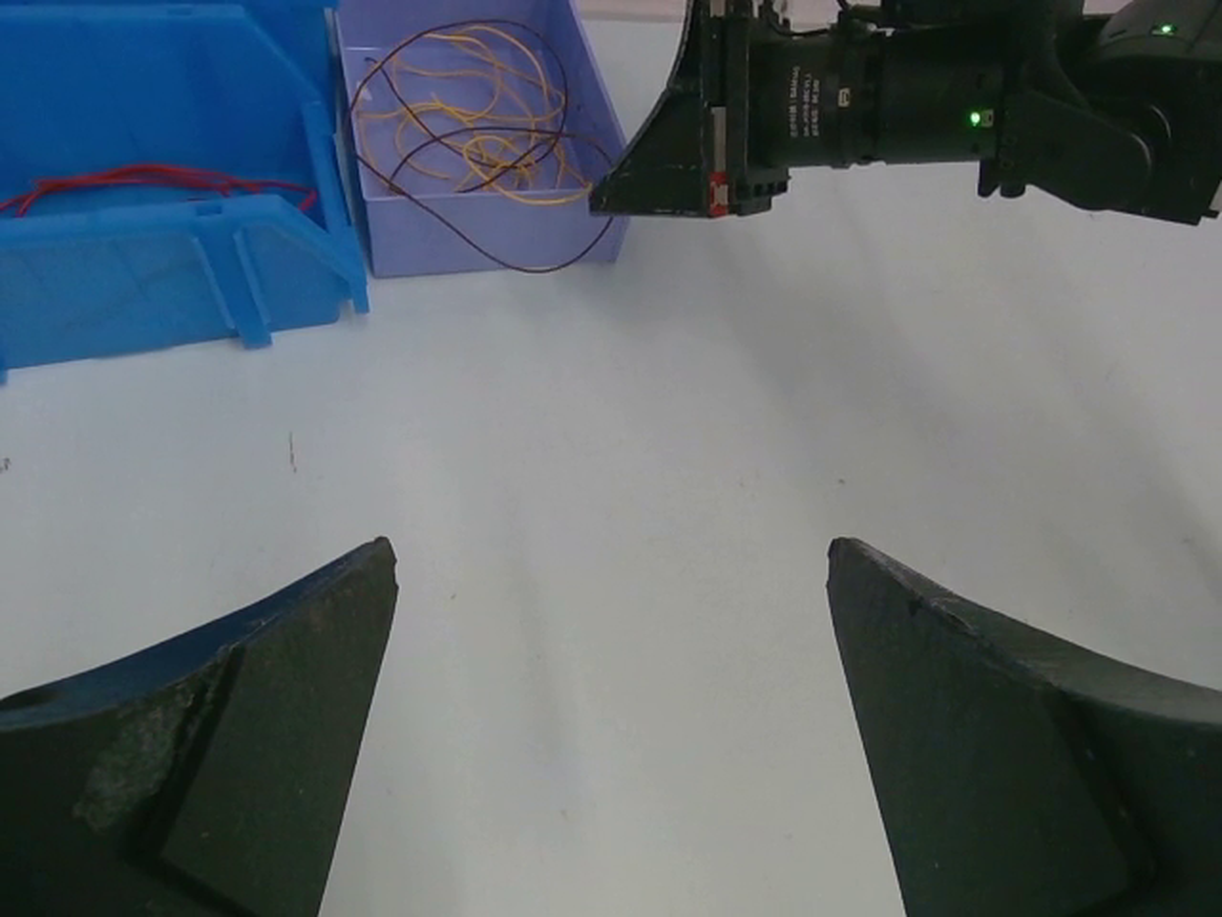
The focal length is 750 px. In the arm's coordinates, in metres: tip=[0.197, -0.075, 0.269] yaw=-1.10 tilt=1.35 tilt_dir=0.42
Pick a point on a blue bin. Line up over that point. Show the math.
Blue bin: at (111, 272)
Spot straight below the gripper: (514, 726)
Gap right in the image ~ -0.210 m
Gap up in the image ~ 0.193 m
Image right, in the arm's axes = (cos(yaw), sin(yaw)) = (cos(-1.10), sin(-1.10)) = (0.454, -0.891)
Image up, in the arm's axes = (-sin(yaw), cos(yaw)) = (0.891, 0.454)
Move = gap right * image right + gap up * image up = -0.210 * (0.454, -0.891) + 0.193 * (0.891, 0.454) = (0.077, 0.275) m
Target = tip + move = (0.197, -0.075) + (0.077, 0.275) = (0.274, 0.200) m
Distance to move = sqrt(0.077**2 + 0.275**2) = 0.286 m
Already lined up (within 0.02 m)? 0.286 >= 0.02, so no
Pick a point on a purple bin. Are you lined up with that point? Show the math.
Purple bin: at (409, 243)
Spot straight below the gripper: (514, 726)
Gap right in the image ~ -0.081 m
Gap up in the image ~ 0.275 m
Image right, in the arm's axes = (cos(yaw), sin(yaw)) = (cos(-1.10), sin(-1.10)) = (0.454, -0.891)
Image up, in the arm's axes = (-sin(yaw), cos(yaw)) = (0.891, 0.454)
Move = gap right * image right + gap up * image up = -0.081 * (0.454, -0.891) + 0.275 * (0.891, 0.454) = (0.208, 0.197) m
Target = tip + move = (0.197, -0.075) + (0.208, 0.197) = (0.405, 0.122) m
Distance to move = sqrt(0.208**2 + 0.197**2) = 0.286 m
Lined up (within 0.02 m)? 0.286 >= 0.02, so no
